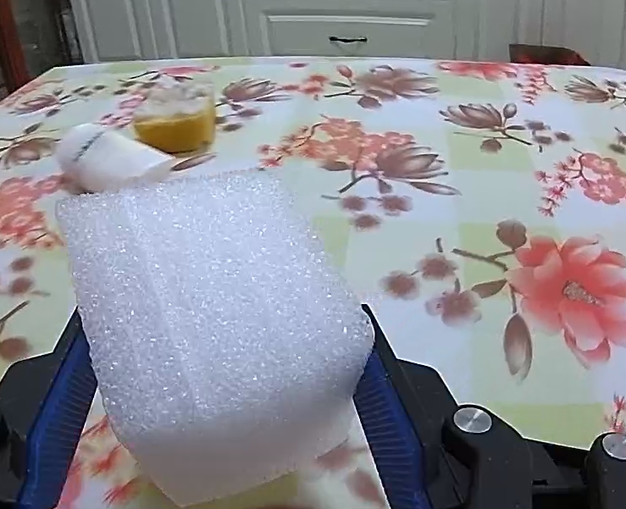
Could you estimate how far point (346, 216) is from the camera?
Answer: I'd estimate 27.9 centimeters.
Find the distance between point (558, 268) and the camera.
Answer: Estimated at 23.8 centimeters.
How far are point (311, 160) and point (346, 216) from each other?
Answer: That's roughly 6.5 centimeters.
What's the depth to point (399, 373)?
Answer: Around 9.3 centimeters.
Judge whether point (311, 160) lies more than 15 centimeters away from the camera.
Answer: Yes
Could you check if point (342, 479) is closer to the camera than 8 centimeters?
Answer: No
